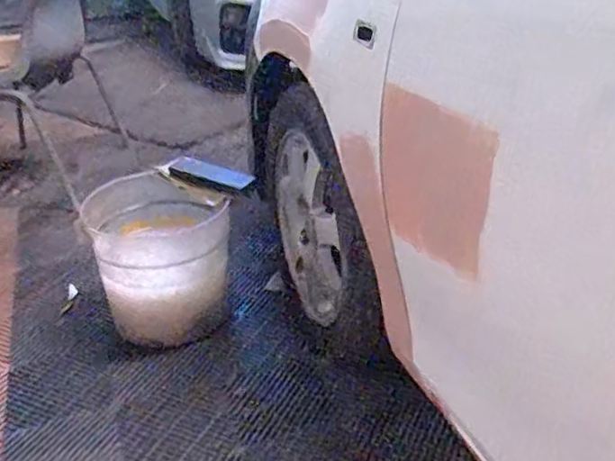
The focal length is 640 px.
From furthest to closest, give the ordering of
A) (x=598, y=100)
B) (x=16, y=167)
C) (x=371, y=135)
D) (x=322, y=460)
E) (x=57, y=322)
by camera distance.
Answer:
(x=16, y=167)
(x=57, y=322)
(x=322, y=460)
(x=371, y=135)
(x=598, y=100)

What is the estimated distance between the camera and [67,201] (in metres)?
2.264

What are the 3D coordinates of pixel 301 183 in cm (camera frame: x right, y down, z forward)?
(-1.3, -10.0, 135.3)

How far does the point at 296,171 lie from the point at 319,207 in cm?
14.3

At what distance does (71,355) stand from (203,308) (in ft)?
0.990

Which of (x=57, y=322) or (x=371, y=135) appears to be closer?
(x=371, y=135)

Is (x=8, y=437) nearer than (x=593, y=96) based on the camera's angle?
No

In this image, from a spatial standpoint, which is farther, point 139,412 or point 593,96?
point 139,412

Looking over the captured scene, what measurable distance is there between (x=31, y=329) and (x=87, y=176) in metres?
1.049

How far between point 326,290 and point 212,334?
0.296m

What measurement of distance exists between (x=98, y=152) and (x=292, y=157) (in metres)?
1.326

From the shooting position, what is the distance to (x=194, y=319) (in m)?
1.398

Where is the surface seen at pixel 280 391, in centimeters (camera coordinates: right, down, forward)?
(-5.5, 32.5, 128.9)

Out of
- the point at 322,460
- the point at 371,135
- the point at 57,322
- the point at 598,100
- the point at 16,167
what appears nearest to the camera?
the point at 598,100

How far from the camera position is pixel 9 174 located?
2227 millimetres

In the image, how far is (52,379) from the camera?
1343 millimetres

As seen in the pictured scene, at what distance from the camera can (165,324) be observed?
1359 millimetres

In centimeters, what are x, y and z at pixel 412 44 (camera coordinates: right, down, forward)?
(12.8, -22.6, 77.4)

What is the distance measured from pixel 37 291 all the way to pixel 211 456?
752 mm

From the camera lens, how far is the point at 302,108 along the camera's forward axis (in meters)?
1.256

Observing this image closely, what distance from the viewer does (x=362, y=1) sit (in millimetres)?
888

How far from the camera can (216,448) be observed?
3.898ft

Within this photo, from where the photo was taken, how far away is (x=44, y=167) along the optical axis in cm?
229.2
